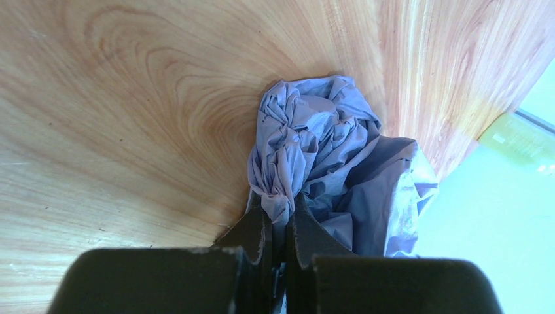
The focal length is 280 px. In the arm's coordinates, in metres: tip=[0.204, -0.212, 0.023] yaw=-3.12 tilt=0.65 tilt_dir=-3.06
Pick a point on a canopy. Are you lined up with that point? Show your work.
Canopy: at (314, 147)
Where the gripper would land, going straight down: (257, 168)
Gap right in the image ≈ 0.019 m
Gap up in the image ≈ 0.025 m
Image right, in the arm's axes = (cos(yaw), sin(yaw)) = (cos(-3.12), sin(-3.12)) = (-1.000, -0.022)
Image up, in the arm's axes = (-sin(yaw), cos(yaw)) = (0.022, -1.000)
Move = gap right * image right + gap up * image up = 0.019 * (-1.000, -0.022) + 0.025 * (0.022, -1.000) = (-0.018, -0.025) m
Goal = tip + move = (0.204, -0.212) + (-0.018, -0.025) = (0.186, -0.237) m
Distance to move = sqrt((-0.018)^2 + (-0.025)^2) = 0.031 m
Lined up (within 0.02 m)? 0.031 >= 0.02, so no
